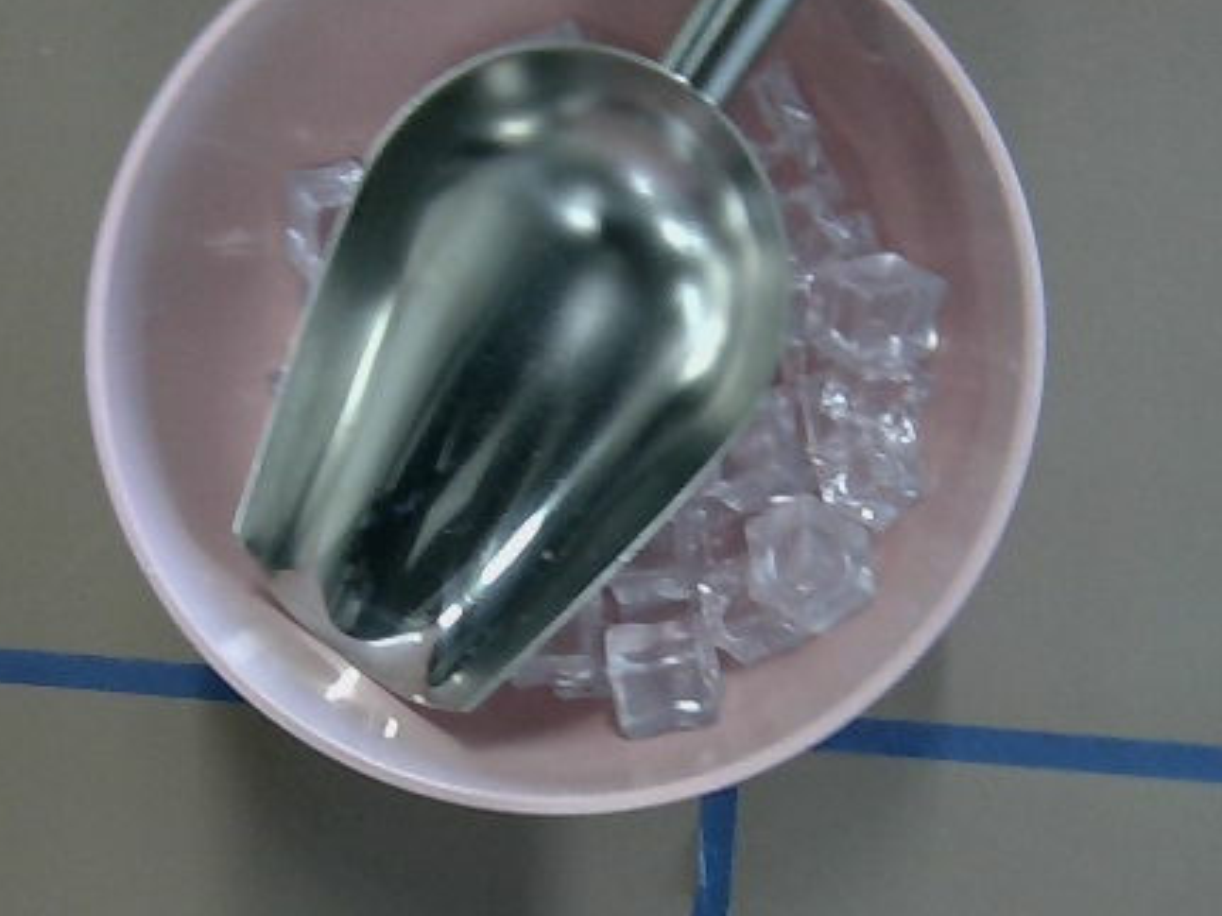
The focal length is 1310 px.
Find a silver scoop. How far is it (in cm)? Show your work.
Position in the image: (540, 338)
Endpoints: (353, 210), (766, 382)
Size in the image = sqrt((766 - 353)**2 + (382 - 210)**2) = 447 px
Real size ~ 9.6 cm
Depth = focal length * real size / size in the image = 1310 * 9.6 / 447 = 28.1 cm
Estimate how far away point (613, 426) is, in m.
0.284
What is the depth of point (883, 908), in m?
0.354
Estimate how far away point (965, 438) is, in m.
0.290
